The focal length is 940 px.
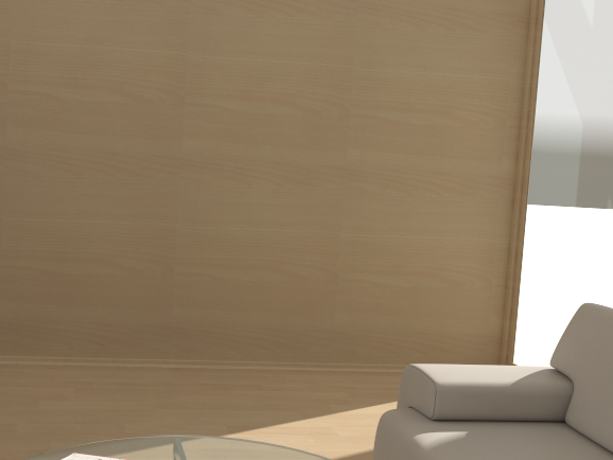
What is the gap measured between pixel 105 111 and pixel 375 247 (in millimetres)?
1822

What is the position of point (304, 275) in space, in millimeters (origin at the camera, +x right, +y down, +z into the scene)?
(-12, 272, 5709)

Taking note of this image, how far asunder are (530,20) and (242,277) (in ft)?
7.77

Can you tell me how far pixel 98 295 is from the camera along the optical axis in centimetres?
542

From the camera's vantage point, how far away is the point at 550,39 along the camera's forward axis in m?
5.67

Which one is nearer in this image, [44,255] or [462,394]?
[462,394]

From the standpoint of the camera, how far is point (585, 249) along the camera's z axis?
17.1 feet

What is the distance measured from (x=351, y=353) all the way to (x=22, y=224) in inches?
83.7

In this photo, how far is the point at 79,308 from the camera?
540 centimetres

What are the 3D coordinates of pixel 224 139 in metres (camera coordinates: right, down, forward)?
(-0.48, -0.53, 5.50)

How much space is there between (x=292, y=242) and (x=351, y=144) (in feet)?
2.26

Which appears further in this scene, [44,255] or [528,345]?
[528,345]

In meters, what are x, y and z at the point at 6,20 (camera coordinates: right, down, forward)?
(-1.67, -1.17, 5.14)

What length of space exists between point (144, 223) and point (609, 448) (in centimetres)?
308

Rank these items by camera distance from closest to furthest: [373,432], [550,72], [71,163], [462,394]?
[462,394] < [373,432] < [71,163] < [550,72]

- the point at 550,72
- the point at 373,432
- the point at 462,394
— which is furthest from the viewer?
the point at 550,72

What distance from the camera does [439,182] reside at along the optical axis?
5.85 metres

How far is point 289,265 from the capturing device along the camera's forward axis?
5679mm

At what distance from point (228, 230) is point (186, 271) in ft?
1.15

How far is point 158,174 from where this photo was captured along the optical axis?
5.43 metres

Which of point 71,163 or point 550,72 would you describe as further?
point 550,72

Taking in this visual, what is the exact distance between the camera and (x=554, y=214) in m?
5.55

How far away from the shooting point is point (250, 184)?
5.57 meters
